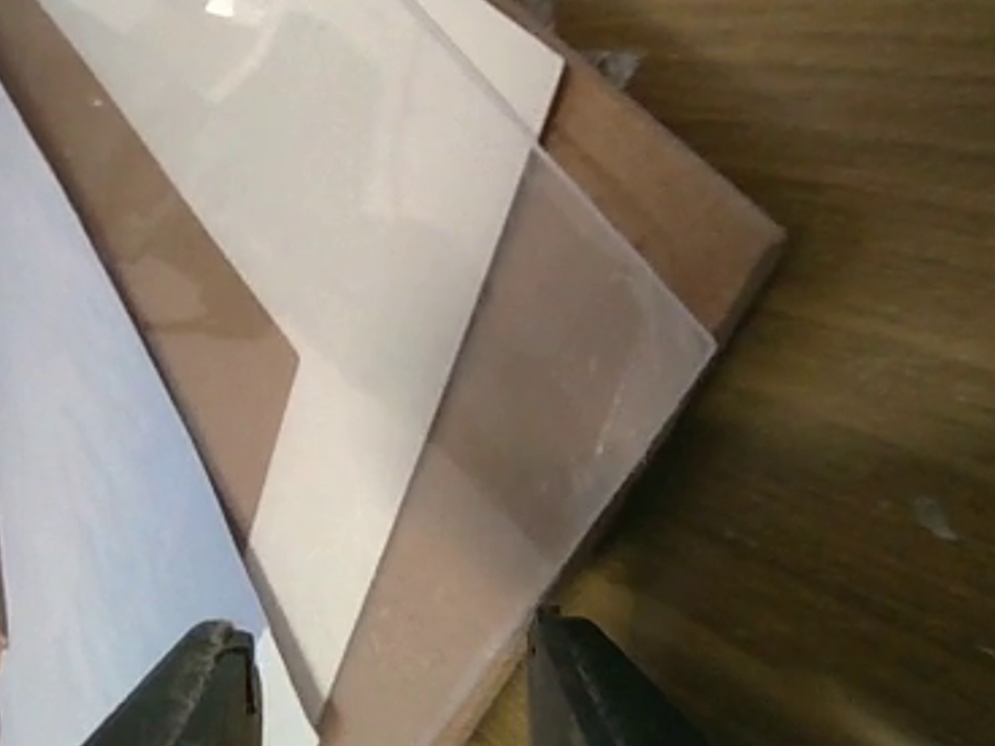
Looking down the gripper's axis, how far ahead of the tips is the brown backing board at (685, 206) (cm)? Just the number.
0.7

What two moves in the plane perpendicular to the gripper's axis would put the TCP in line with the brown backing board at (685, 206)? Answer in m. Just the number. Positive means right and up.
[0.023, 0.043]

